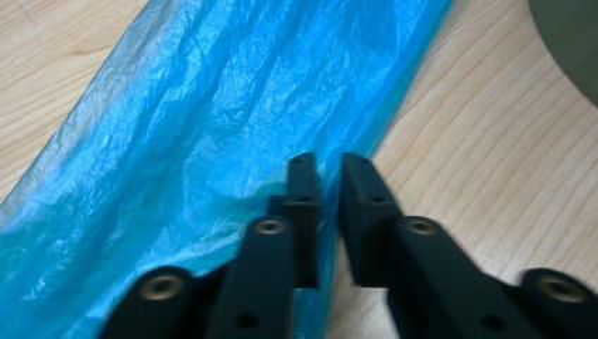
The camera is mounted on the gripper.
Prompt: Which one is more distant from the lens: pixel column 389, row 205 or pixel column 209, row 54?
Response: pixel column 209, row 54

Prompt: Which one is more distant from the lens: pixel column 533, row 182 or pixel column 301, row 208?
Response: pixel column 533, row 182

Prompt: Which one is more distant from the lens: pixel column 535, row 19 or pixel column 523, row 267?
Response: pixel column 535, row 19

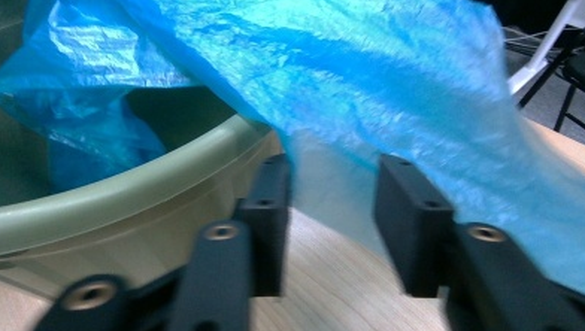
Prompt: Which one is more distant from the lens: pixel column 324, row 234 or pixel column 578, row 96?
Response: pixel column 578, row 96

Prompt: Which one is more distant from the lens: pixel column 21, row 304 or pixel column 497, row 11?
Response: pixel column 497, row 11

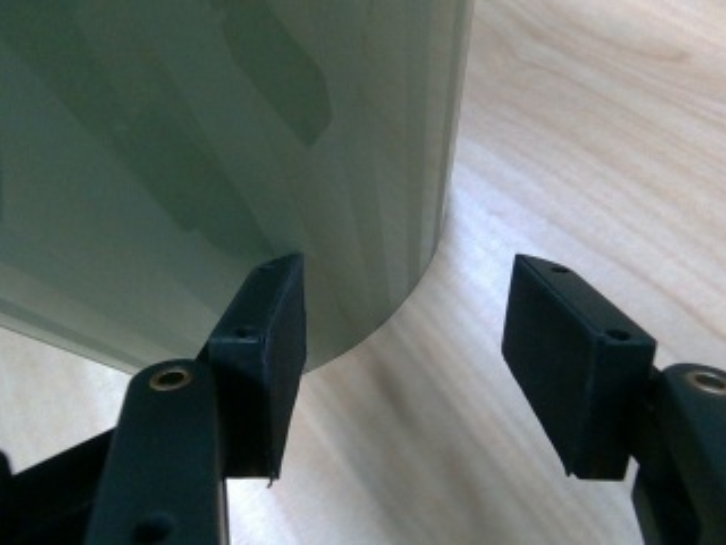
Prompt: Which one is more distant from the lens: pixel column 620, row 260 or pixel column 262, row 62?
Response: pixel column 620, row 260

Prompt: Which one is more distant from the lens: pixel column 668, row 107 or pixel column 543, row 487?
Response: pixel column 668, row 107

